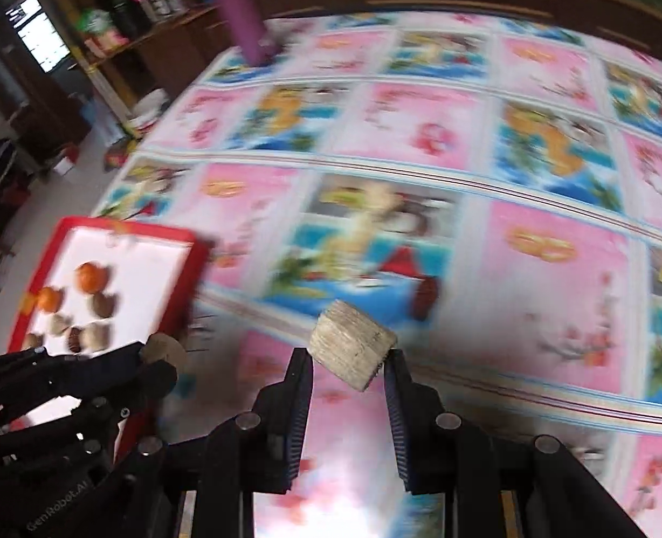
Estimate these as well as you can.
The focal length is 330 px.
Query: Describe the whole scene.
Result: Black robotic grippers reach over a table covered with a colourful patterned cloth, and one holds a tan chunk between its jaws. To the left is a white tray with a red rim holding several small orange, tan and brown items. Beyond the table, a cluttered room is partly visible.
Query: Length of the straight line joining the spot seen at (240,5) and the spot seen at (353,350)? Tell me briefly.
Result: Close to 492 millimeters.
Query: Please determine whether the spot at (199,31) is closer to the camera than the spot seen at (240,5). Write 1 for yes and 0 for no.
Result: 0
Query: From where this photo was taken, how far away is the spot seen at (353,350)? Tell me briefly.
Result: Around 110 millimeters.
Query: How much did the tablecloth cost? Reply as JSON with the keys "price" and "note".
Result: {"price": null, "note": "The photo can't show what the tablecloth cost."}
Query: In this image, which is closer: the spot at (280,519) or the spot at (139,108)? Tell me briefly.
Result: Should be the spot at (280,519).
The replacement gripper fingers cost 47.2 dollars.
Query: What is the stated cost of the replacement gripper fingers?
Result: 47.2 dollars
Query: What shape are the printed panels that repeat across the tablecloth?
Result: Rectangular
